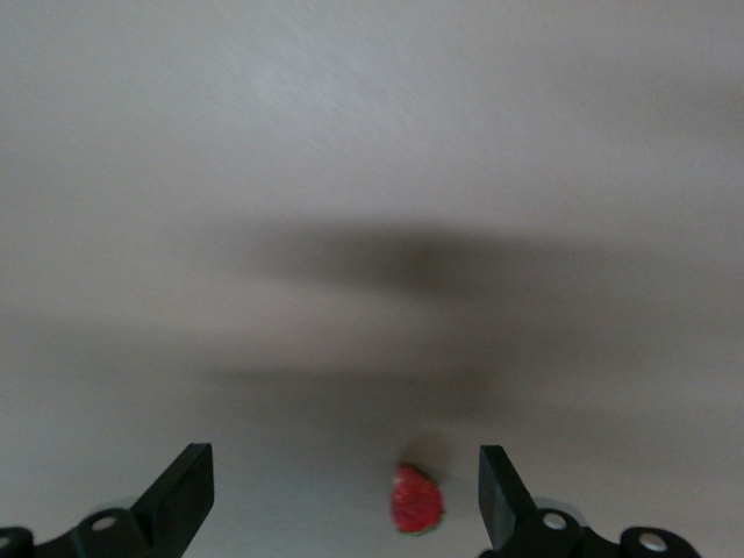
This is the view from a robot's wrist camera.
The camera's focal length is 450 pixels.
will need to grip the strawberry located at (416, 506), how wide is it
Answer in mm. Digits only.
28
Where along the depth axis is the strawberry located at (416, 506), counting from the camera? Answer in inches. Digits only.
9.8
